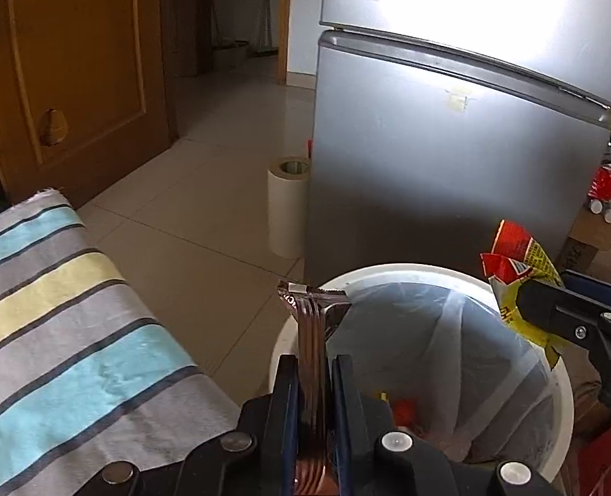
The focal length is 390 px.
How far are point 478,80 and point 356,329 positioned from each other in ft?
1.284

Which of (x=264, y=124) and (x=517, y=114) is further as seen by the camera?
(x=264, y=124)

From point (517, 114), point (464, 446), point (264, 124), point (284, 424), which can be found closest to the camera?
point (284, 424)

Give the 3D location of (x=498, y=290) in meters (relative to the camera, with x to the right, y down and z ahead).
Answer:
(0.083, 0.018, 0.151)

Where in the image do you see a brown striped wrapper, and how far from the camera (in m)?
(312, 329), 0.118 m

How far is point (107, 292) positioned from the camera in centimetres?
25.6

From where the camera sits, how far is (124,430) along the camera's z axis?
0.177m

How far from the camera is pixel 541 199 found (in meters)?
0.520

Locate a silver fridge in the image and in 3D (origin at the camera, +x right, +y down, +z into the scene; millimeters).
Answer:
[449,141], at (218, -164, 544)

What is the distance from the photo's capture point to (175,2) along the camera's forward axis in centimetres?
225.1

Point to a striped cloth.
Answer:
(9,329)

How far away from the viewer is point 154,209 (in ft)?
4.022

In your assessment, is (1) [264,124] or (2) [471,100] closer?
(2) [471,100]

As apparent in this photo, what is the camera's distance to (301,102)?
7.037ft

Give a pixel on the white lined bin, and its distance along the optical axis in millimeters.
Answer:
(566, 392), 241 millimeters

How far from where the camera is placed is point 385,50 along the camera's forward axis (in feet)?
1.695

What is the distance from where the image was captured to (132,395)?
194mm

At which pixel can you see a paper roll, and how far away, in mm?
(289, 210), 962 mm

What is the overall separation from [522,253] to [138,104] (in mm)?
1497

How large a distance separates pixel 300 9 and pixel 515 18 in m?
2.074

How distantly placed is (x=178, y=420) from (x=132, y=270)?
0.919 meters

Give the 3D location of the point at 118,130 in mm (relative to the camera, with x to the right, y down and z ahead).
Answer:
(-700, -444, 1279)
